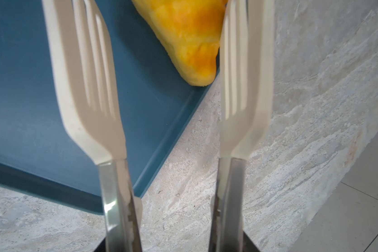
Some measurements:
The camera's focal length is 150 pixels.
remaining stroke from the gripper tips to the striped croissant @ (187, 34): 4.8 centimetres
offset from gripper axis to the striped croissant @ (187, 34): right by 1.0 centimetres, up by 9.6 centimetres
